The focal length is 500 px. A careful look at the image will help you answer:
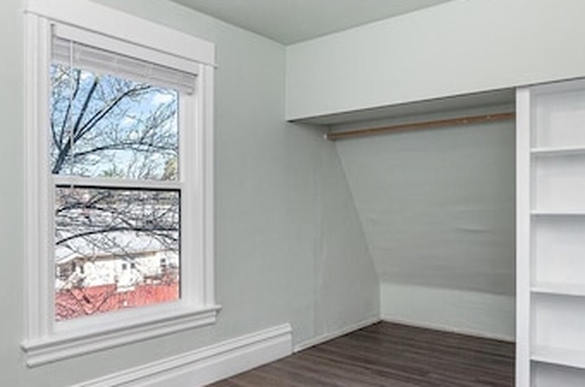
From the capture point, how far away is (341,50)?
3772 millimetres

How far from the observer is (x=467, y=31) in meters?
3.29

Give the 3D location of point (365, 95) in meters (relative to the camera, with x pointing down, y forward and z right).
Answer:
(-0.68, 3.67, 0.48)

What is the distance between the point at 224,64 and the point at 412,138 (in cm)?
169

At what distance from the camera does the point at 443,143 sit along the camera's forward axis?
13.7 feet

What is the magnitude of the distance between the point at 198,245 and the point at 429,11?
210 cm

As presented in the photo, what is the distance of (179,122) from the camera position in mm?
3246

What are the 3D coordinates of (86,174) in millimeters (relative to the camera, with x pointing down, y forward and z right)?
(-105, 2632, -1135)

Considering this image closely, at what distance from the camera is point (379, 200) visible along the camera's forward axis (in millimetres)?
4759

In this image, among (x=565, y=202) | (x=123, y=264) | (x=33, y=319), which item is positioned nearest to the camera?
(x=33, y=319)

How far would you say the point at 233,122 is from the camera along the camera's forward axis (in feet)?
11.6

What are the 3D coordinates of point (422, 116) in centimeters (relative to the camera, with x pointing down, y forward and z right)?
(-59, 408, 96)

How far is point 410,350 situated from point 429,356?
0.67 ft

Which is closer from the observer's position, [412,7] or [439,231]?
[412,7]

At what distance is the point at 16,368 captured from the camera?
224cm

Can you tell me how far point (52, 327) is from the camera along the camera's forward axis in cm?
239

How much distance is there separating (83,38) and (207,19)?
1002 mm

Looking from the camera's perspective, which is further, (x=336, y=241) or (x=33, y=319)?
(x=336, y=241)

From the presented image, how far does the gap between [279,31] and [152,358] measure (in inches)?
95.7

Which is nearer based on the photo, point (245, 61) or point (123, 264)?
point (123, 264)

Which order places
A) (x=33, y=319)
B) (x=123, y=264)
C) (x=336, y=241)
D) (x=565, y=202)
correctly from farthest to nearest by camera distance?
(x=336, y=241)
(x=565, y=202)
(x=123, y=264)
(x=33, y=319)

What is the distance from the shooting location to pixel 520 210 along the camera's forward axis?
3214 mm

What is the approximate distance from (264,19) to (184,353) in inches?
90.0
